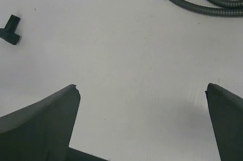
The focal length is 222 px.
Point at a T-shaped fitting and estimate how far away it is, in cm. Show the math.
Position in the image: (10, 29)
Opposite edges: (5, 40), (19, 17)
Size in the image = √((19 - 5)² + (40 - 17)²) = 27 px
Actual size ≈ 6.5 cm
Distance from the camera = focal length · actual size / size in the image = 222 · 6.5 / 27 = 53.4 cm
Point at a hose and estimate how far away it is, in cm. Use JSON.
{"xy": [229, 14], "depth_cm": 35.0}
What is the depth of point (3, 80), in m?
0.511
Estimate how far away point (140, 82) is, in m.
0.390
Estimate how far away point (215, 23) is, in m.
0.363
